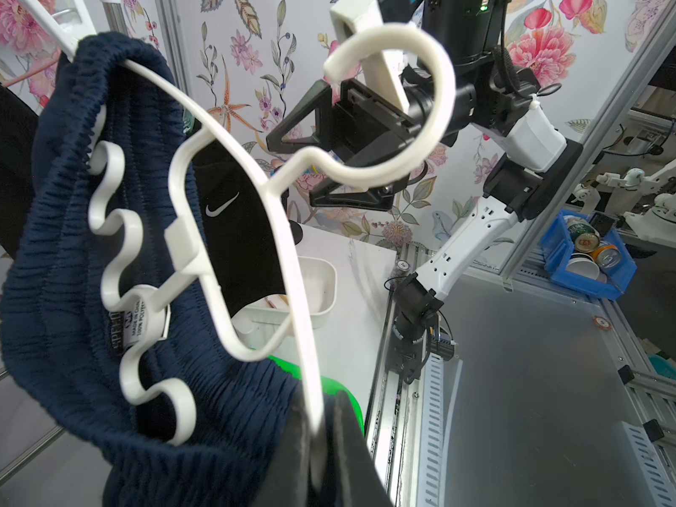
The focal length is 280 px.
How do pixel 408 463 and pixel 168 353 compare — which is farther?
pixel 408 463

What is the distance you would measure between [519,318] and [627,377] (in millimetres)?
213

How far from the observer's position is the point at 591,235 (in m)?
0.81

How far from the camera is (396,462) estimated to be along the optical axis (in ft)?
1.58

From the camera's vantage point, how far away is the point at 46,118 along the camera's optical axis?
0.441 ft

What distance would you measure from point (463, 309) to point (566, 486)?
13.31 inches

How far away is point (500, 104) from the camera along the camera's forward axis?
0.30 metres

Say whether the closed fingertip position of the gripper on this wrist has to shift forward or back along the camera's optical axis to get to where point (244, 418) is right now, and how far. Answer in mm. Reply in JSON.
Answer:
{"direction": "forward", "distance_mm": 22}

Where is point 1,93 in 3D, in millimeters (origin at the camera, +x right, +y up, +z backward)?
(-405, 180, -314)

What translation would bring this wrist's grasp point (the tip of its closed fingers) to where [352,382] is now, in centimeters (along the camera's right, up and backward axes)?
(3.2, -18.7, -47.0)

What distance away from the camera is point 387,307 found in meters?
0.71

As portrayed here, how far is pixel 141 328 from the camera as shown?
140 mm

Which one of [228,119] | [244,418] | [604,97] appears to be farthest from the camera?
[228,119]

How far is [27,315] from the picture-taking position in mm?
122

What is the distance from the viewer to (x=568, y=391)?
620 mm

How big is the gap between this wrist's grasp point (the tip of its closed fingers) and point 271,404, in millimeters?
33

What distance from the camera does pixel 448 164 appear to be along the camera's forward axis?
74.1 cm

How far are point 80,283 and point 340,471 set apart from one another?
15.3 centimetres

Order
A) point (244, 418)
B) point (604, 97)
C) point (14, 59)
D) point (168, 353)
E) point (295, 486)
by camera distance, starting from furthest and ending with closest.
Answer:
point (604, 97) > point (14, 59) > point (168, 353) > point (244, 418) > point (295, 486)

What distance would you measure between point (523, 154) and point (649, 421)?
0.59 metres

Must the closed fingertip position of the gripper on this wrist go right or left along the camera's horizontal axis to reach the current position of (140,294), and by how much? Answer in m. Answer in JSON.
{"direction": "left", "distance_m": 0.095}

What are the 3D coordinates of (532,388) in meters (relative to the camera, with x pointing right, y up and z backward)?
(0.396, -0.258, -0.612)

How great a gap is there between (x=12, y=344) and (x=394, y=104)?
0.28 m

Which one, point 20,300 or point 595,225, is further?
point 595,225

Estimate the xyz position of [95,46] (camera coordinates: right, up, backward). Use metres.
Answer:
(-0.119, 0.095, -0.131)

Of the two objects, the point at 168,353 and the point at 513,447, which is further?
the point at 513,447

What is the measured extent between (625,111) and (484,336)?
50.2 cm
